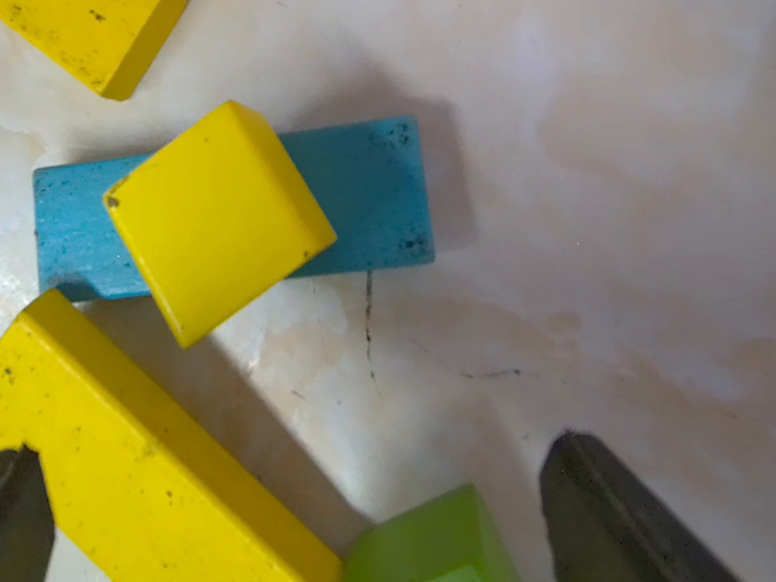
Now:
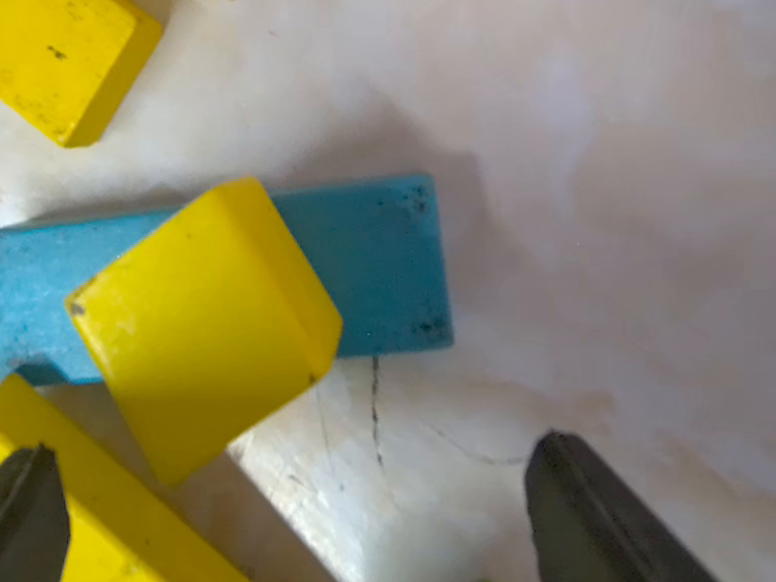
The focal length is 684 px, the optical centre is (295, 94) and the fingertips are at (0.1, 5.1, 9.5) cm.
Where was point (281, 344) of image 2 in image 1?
[279, 229]
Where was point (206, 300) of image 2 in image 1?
[217, 191]
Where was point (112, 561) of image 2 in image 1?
[135, 442]
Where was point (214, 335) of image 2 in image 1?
[226, 222]
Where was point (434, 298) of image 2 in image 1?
[417, 221]
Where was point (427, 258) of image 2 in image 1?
[411, 186]
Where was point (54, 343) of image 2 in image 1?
[89, 262]
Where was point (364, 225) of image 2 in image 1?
[355, 156]
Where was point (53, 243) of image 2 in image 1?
[90, 177]
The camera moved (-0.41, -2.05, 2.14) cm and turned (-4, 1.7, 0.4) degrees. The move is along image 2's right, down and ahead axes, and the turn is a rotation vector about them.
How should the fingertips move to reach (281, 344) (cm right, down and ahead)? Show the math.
Match in image 1: (279, 229)
Lens distortion: small
With the camera's turn undone = (279, 229) rotated by (4, -1.7, -0.4) degrees = (260, 180)
Shift in y = 180 - 344 = -164 px
Pixels from centre = 180 - 94 = 86 px
Depth = (focal length · move down - pixels from centre · move ahead) / shift = (684 · (-2.05) - 86 · 2.14) / (-164) = (-1402.2 - 184.04) / (-164) = -1586.24 / (-164) = 9.7 cm
Right of the camera ≈ -0.2 cm
Down from the camera ≈ 3.3 cm
From the fingertips = (right, down, depth) - fingertips = (-0.2, 3.3, 9.7) - (0.1, 5.1, 9.5) = (-0.3, -1.8, 0.2) cm
Would the fingertips close on that exact spot? maybe
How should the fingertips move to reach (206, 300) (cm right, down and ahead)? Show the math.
Match in image 1: (217, 191)
Lens distortion: small
With the camera's turn undone = (217, 191) rotated by (4, -1.7, -0.4) degrees = (198, 144)
Shift in y = 144 - 300 = -156 px
Pixels from centre = 144 - 94 = 50 px
Depth = (focal length · move down - pixels from centre · move ahead) / shift = (684 · (-2.05) - 50 · 2.14) / (-156) = (-1402.2 - 107) / (-156) = -1509.2 / (-156) = 9.7 cm
Right of the camera ≈ -1.3 cm
Down from the camera ≈ 2.7 cm
From the fingertips = (right, down, depth) - fingertips = (-1.3, 2.7, 9.7) - (0.1, 5.1, 9.5) = (-1.4, -2.4, 0.2) cm
Would the fingertips close on that exact spot? no
